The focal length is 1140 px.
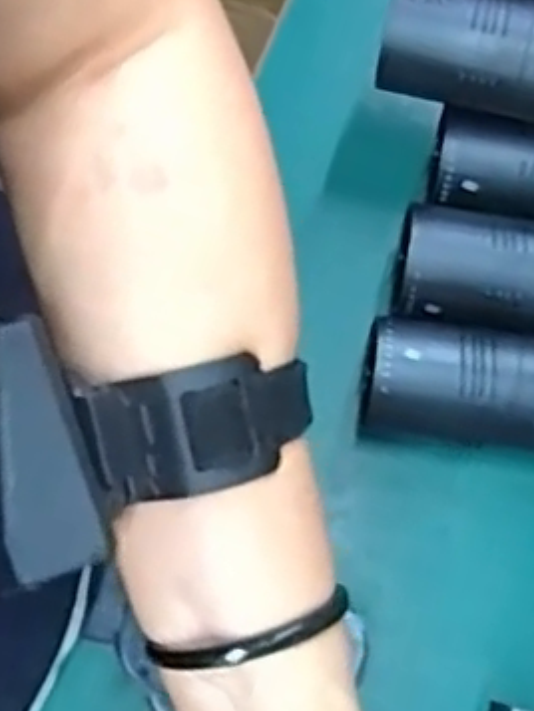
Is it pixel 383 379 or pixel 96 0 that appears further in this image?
pixel 383 379

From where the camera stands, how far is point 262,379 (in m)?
0.324

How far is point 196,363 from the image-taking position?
315mm

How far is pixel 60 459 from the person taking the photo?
0.306m

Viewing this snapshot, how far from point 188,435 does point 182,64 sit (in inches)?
3.96

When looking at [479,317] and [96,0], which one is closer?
[96,0]

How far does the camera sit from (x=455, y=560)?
1.813ft

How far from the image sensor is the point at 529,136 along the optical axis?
0.546m

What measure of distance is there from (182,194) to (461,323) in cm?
25.3

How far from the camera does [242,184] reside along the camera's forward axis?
1.040ft

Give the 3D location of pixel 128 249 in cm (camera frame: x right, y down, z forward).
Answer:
(-3.8, -2.9, 31.2)

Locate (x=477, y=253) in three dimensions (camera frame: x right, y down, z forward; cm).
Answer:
(9.8, -4.8, 53.2)

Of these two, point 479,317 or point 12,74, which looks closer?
point 12,74

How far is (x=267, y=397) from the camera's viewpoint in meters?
0.325

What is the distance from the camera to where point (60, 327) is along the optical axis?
327 mm

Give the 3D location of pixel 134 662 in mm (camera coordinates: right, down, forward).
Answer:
(-60, 138, 525)

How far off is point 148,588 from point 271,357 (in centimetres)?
7.6

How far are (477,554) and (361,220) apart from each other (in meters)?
0.181

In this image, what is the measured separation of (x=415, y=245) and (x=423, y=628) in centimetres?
18.0

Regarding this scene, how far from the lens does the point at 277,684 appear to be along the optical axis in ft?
1.077

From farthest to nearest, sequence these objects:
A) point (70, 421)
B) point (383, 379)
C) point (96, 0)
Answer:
point (383, 379)
point (70, 421)
point (96, 0)

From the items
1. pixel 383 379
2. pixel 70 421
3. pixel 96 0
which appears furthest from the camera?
pixel 383 379

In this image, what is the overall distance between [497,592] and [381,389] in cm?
11.7
